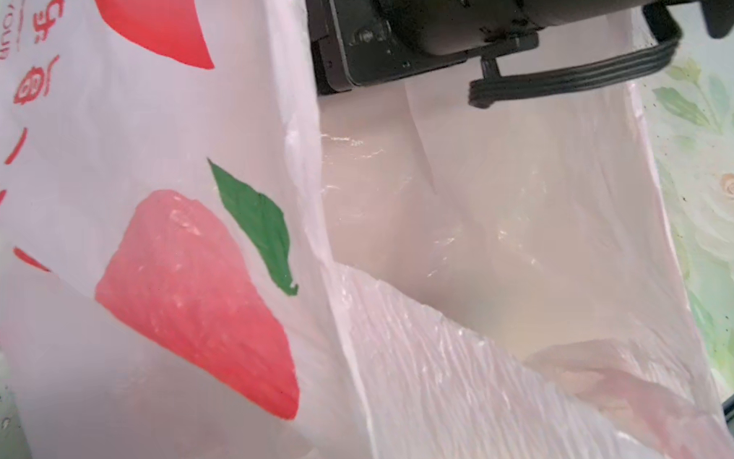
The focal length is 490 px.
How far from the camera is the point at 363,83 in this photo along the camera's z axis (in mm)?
174

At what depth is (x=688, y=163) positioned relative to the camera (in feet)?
1.28

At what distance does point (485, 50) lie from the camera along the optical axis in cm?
16.8

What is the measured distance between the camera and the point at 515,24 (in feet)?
0.49

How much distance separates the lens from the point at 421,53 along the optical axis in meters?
0.18

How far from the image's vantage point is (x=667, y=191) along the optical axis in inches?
14.87

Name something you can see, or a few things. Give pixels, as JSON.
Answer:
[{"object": "plastic bag", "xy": [161, 192]}]
